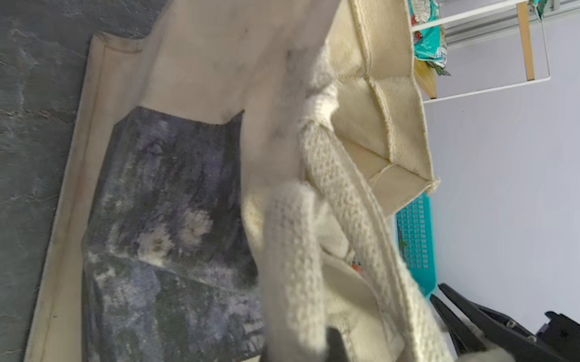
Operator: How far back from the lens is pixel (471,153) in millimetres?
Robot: 832 mm.
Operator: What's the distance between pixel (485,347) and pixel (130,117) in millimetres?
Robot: 256 mm.
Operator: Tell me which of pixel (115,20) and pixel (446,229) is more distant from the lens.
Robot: Pixel (446,229).
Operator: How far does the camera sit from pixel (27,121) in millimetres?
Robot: 281 mm.
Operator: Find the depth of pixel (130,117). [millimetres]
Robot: 219 mm.
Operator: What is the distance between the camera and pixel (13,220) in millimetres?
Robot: 273 mm.
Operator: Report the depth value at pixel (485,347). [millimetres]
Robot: 228 mm.
